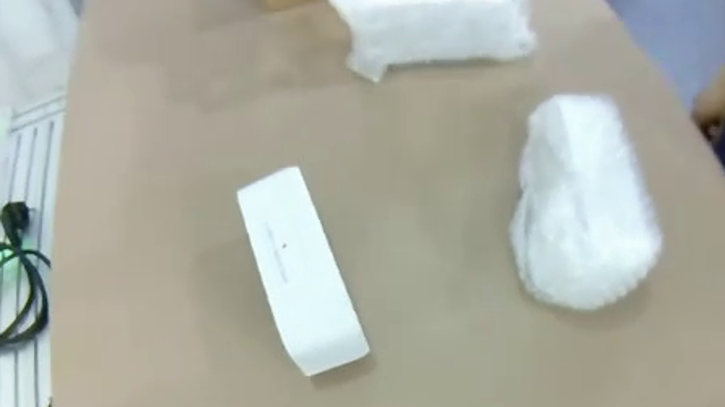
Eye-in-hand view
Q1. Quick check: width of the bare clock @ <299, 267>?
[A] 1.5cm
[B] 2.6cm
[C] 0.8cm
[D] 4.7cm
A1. [D] 4.7cm

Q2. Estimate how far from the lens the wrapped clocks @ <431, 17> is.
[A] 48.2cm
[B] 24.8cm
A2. [A] 48.2cm

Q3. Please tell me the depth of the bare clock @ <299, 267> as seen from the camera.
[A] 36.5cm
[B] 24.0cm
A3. [A] 36.5cm

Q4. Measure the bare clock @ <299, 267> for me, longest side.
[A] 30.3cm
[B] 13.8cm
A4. [B] 13.8cm

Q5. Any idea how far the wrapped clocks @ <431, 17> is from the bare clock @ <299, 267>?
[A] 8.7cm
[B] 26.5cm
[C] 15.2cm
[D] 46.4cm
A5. [B] 26.5cm

